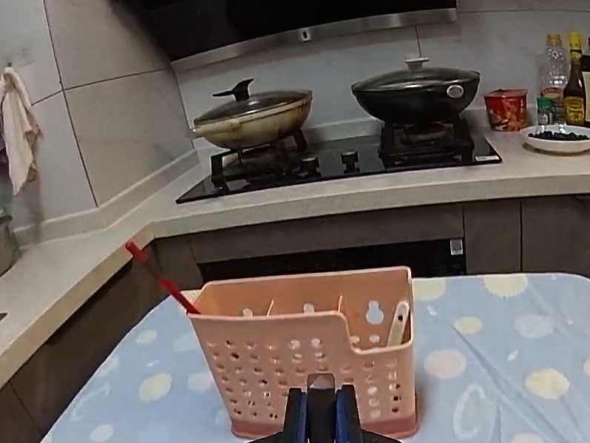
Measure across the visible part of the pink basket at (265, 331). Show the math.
Physical size ≈ 17.8 cm
Opposite edges: (209, 366), (413, 351)
Size in pixels = sqrt((413 - 209)^2 + (366 - 351)^2) = 205 px
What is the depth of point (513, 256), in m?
0.888
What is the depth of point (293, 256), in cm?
97.5
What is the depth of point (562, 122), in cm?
108.2
